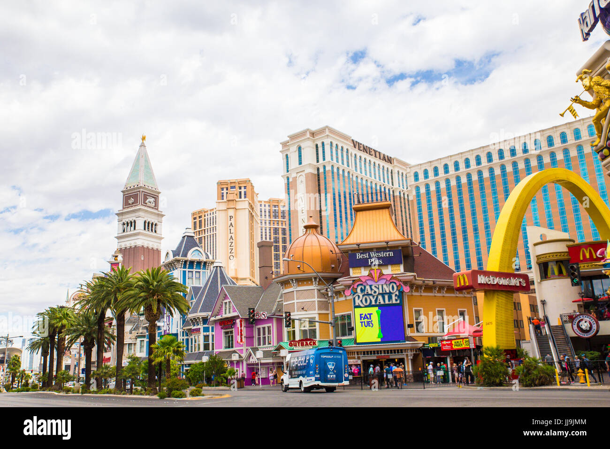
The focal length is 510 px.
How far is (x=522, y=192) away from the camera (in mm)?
31797

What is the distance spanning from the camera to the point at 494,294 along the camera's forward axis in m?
29.4

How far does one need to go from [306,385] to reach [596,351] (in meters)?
23.4

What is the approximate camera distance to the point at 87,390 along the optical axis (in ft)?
151

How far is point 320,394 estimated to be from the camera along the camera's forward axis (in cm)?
2742

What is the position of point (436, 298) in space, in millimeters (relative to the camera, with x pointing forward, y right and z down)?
(48156, 12438, 6964)

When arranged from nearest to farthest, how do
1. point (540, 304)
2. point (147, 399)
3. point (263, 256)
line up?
point (147, 399) → point (540, 304) → point (263, 256)

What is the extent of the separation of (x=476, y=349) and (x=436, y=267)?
32.4 ft

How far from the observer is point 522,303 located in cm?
6316

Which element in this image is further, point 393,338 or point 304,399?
point 393,338

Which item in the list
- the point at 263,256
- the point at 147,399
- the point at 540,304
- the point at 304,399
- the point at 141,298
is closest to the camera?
the point at 304,399

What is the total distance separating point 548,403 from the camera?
15359 millimetres

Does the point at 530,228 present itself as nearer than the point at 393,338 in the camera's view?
No

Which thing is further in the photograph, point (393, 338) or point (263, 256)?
point (263, 256)

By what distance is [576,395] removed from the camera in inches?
749

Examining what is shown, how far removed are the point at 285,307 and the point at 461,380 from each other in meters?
21.7

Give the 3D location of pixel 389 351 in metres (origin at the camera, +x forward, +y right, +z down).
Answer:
(44.94, 7.45, 11.19)

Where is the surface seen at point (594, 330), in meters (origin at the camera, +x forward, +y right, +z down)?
(36.00, 20.54, 7.50)

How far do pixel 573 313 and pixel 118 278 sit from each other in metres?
38.0

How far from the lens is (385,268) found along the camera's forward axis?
158ft

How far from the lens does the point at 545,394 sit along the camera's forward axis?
2044cm

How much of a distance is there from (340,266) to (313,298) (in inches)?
201
